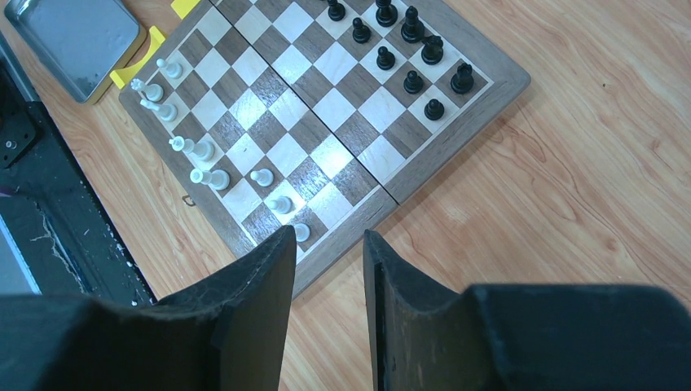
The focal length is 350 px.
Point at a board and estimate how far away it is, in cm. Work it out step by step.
Pixel: (344, 138)
Endpoints: (194, 201), (381, 28)
Size in pixels = sqrt((381 - 194)^2 + (201 - 28)^2) = 255 px
Real size ≈ 23.6 cm
Distance = focal length * real size / size in pixels = 350 * 23.6 / 255 = 32.4 cm
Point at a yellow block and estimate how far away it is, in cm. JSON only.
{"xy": [121, 75], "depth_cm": 37.6}
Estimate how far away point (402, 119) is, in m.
0.292
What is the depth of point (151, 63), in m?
0.365
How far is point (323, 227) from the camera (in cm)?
30.2
